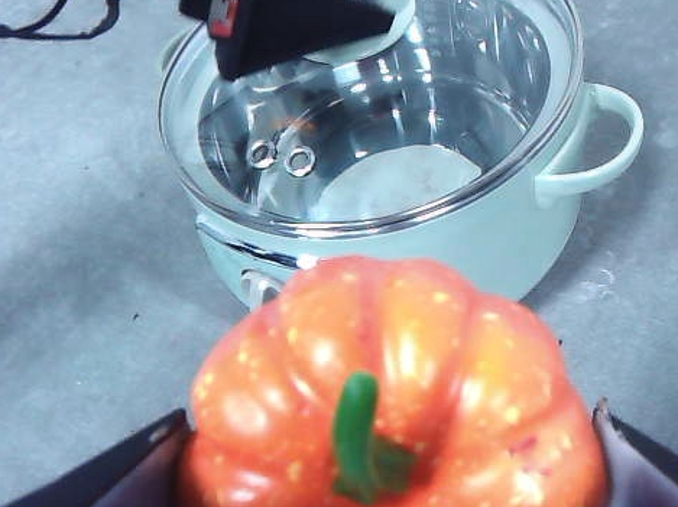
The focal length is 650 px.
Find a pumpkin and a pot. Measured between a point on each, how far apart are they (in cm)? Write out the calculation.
Pumpkin: at (393, 448), depth ≈ 9.8 cm
Pot: at (495, 231), depth ≈ 33.5 cm
Offset in the image plane ≈ 7.9 cm
Depth offset = 33.5 - 9.8 = 23.7 cm
Straight-line distance = √(offset in the image plane² + depth offset²) = √(7.9² + 23.7²) = 25.0 cm
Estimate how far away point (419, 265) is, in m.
0.118
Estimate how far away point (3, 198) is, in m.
0.575
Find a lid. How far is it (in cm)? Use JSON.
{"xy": [395, 26], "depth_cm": 35.0}
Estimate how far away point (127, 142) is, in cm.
58.8
